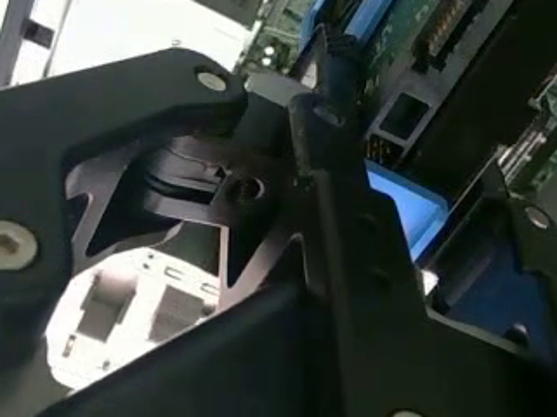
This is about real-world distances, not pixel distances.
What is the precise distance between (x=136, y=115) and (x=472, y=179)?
0.207 ft

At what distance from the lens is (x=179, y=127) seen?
0.101 meters

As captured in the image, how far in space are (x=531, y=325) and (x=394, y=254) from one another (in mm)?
25

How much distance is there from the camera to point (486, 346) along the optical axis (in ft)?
0.293

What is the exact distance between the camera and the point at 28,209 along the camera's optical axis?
75 mm

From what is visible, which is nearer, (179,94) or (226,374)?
(226,374)

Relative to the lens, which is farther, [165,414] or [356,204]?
[356,204]

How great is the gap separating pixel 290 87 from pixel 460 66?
3.1 cm

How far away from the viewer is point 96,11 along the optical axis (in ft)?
1.045

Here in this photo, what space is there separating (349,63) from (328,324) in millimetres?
79

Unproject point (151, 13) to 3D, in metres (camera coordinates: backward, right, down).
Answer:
(-0.316, -0.058, -0.090)

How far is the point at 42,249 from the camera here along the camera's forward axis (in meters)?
0.072

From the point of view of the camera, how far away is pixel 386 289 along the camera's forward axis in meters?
0.081

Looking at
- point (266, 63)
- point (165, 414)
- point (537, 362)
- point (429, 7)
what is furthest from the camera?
point (266, 63)

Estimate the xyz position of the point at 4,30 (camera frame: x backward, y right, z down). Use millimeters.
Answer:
(-315, -122, -80)

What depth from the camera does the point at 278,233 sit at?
0.101 m

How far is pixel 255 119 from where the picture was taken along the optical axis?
0.383 ft

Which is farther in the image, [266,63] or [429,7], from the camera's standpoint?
[266,63]

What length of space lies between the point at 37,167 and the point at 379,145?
0.209 feet

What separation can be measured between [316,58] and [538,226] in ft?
0.193

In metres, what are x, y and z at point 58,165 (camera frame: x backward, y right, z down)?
(-0.082, -0.025, -0.005)

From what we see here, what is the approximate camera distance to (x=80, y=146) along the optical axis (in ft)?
0.283

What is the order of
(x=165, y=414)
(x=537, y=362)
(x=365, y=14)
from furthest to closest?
1. (x=365, y=14)
2. (x=537, y=362)
3. (x=165, y=414)
